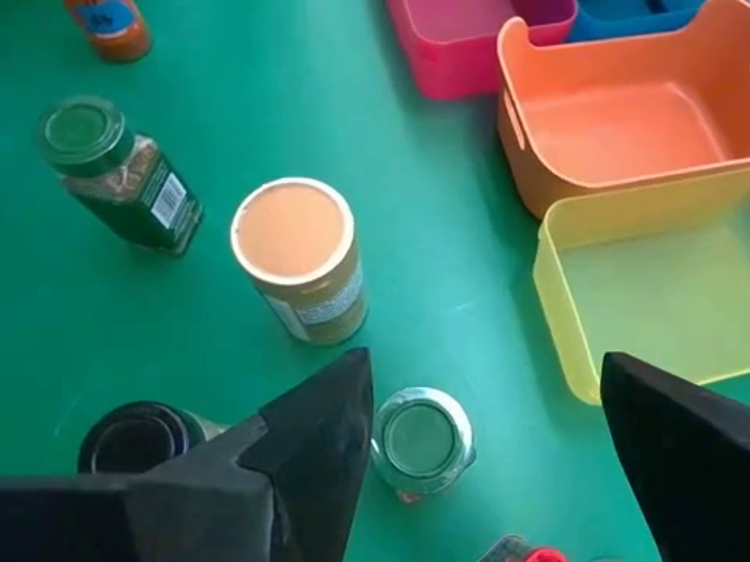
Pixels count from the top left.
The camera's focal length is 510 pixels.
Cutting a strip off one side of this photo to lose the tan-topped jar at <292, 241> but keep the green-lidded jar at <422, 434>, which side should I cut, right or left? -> Left.
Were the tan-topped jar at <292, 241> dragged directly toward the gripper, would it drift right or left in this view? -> Right.
